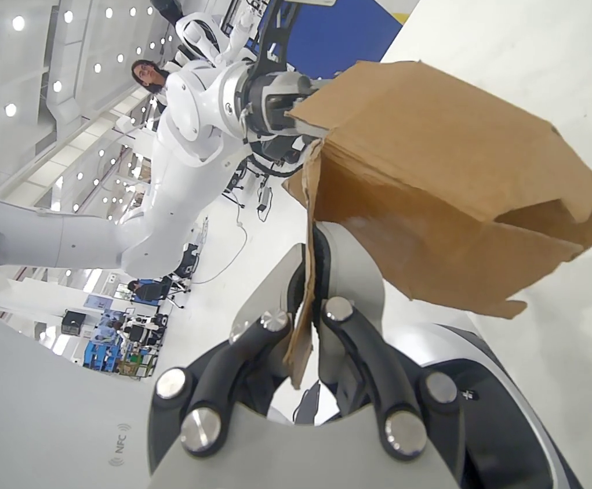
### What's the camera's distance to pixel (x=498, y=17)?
Depth: 34.3 cm.

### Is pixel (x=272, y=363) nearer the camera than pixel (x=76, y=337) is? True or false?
True.

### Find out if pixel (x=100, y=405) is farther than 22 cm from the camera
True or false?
True.

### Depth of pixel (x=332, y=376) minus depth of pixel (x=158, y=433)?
Roughly 2.8 cm farther from the camera.

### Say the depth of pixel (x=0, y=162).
Pixel (x=0, y=162) sits about 397.6 cm away.

